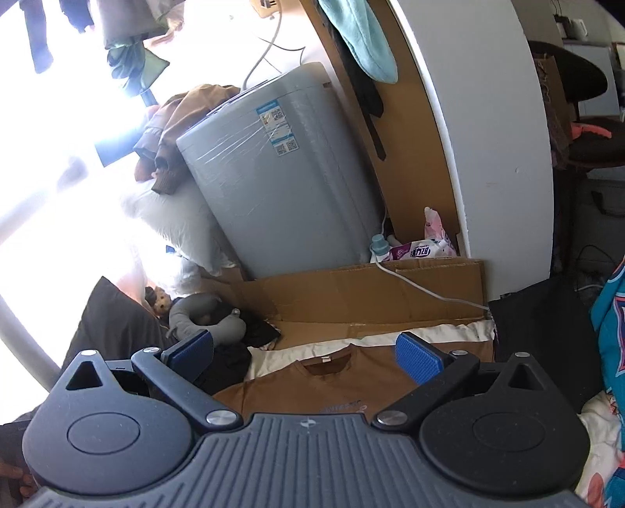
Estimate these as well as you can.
Which is nearer in depth, pixel (301, 480) or pixel (434, 403)? Use a full sentence.
Answer:
Comparing pixel (301, 480) and pixel (434, 403), the smaller distance from the camera belongs to pixel (301, 480).
How far back from the lens is pixel (183, 328)? Roughly is fine. Use a full sentence.
Answer:
From where the picture was taken, pixel (183, 328) is about 0.84 m away.
how far away is pixel (179, 391) from the camera in this shot
Roughly is fine. Use a full sentence.
Answer:
Pixel (179, 391) is at a depth of 0.06 m.
Tell me the distance between the camera and pixel (171, 436). Roughly is fine. Use a full sentence.
Answer:
The picture puts pixel (171, 436) at a depth of 0.05 m.
